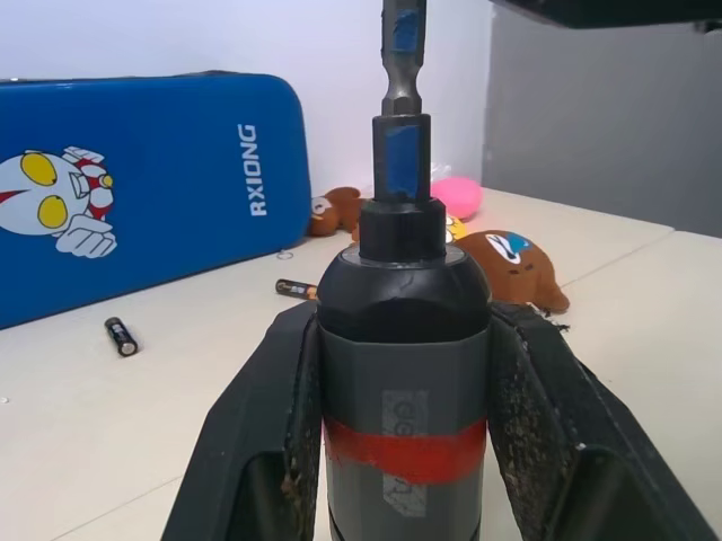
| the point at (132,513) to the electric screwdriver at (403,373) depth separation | 13.4 centimetres |
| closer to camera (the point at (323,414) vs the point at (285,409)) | The point at (285,409) |
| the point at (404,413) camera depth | 7.9 centimetres |
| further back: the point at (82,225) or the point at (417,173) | The point at (82,225) |
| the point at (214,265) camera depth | 47.0 centimetres |
